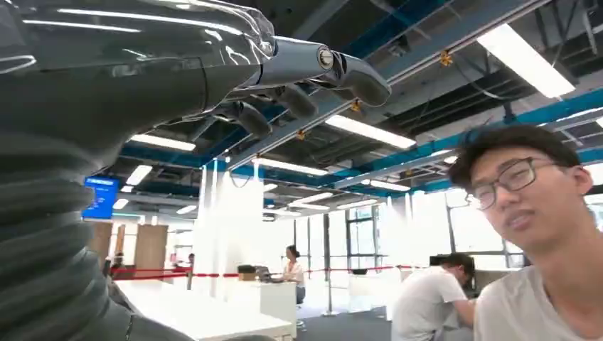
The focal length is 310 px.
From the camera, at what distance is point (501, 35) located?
6.146ft

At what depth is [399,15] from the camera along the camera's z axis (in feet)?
6.96
